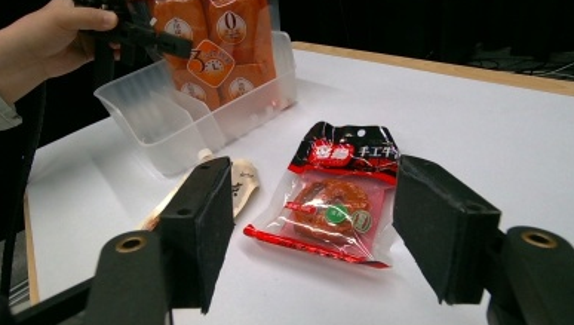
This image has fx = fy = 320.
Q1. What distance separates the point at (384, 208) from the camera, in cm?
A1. 26.0 centimetres.

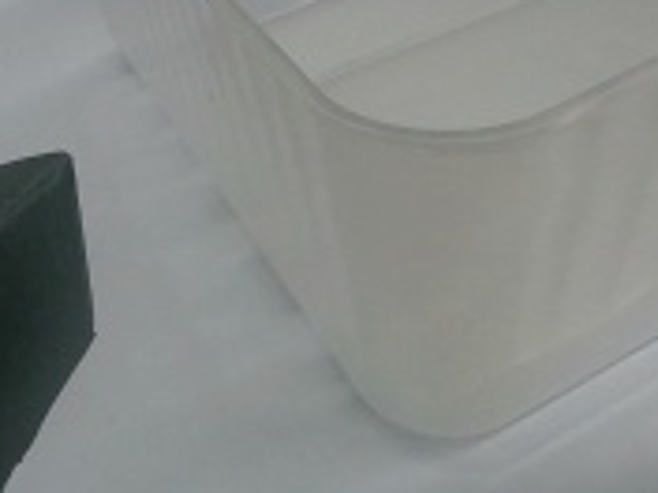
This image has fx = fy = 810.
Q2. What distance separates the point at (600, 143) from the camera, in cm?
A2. 10.8 centimetres.

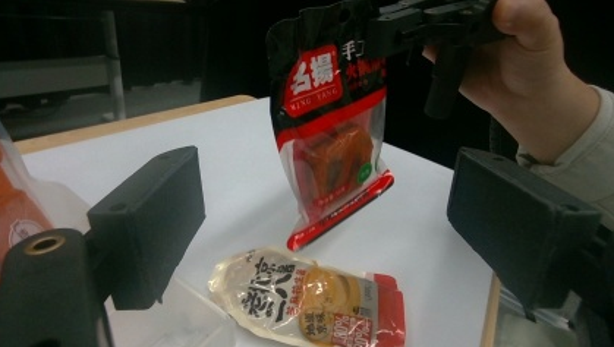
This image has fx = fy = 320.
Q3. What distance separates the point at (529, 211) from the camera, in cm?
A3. 7.3 centimetres.

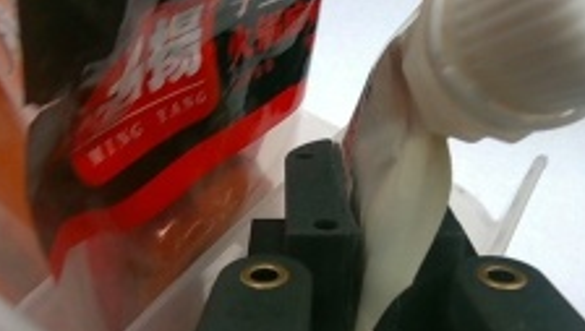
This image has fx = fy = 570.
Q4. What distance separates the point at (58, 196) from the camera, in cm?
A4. 10.5 centimetres.

